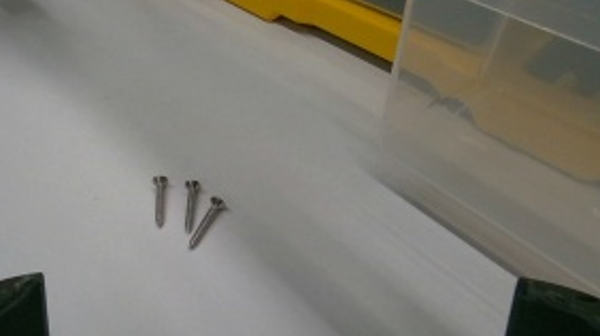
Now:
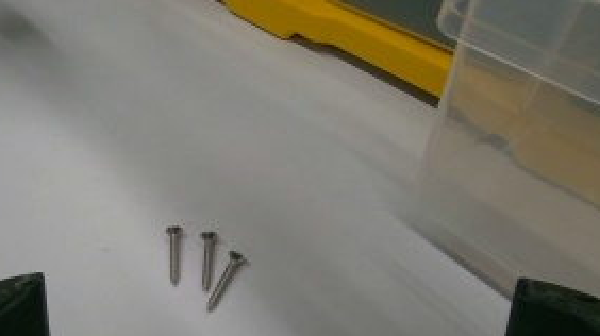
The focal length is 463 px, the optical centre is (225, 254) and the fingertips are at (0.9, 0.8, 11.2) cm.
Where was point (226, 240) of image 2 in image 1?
[207, 190]
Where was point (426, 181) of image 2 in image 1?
[387, 137]
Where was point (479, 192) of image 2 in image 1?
[440, 150]
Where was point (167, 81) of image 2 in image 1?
[158, 56]
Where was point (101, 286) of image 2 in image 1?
[90, 229]
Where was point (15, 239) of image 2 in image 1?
[12, 191]
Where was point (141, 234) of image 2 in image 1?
[129, 185]
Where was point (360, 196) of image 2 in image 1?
[332, 153]
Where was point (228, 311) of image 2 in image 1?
[209, 249]
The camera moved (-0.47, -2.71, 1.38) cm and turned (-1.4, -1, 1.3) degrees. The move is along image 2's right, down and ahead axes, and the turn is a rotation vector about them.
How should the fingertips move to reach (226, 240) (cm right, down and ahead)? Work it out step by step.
In image 1: (207, 190)
Lens distortion: small
Corrected for the turn = (207, 190) rotated by (1.4, 1, -1.3) degrees = (213, 179)
Shift in y = 179 - 240 = -61 px
Pixels from centre = 179 - 254 = -75 px
Depth = (focal length · move down - pixels from centre · move ahead) / shift = (463 · (-2.71) - (-75) · 1.38) / (-61) = (-1254.73 - (-103.5)) / (-61) = -1151.23 / (-61) = 18.9 cm
Right of the camera = (x - centre x) · depth / focal length = (226 - 225) · 18.9 / 463 = 0.0 cm
Down from the camera = (y - centre y) · depth / focal length = (240 - 254) · 18.9 / 463 = -0.6 cm
From the fingertips = (right, down, depth) - fingertips = (0.0, -0.6, 18.9) - (0.9, 0.8, 11.2) = (-0.9, -1.4, 7.7) cm
Between the fingers? no
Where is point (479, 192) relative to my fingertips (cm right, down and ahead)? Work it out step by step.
In image 1: (440, 150)
Lens distortion: small
Corrected for the turn = (440, 150) rotated by (1.4, 1, -1.3) degrees = (449, 132)
Shift in y = 132 - 192 = -60 px
Pixels from centre = 132 - 254 = -122 px
Depth = (focal length · move down - pixels from centre · move ahead) / shift = (463 · (-2.71) - (-122) · 1.38) / (-60) = (-1254.73 - (-168.36)) / (-60) = -1086.37 / (-60) = 18.1 cm
Right of the camera = (x - centre x) · depth / focal length = (479 - 225) · 18.1 / 463 = 9.9 cm
Down from the camera = (y - centre y) · depth / focal length = (192 - 254) · 18.1 / 463 = -2.4 cm
From the fingertips = (right, down, depth) - fingertips = (9.9, -2.4, 18.1) - (0.9, 0.8, 11.2) = (9.0, -3.2, 6.9) cm
Between the fingers? no
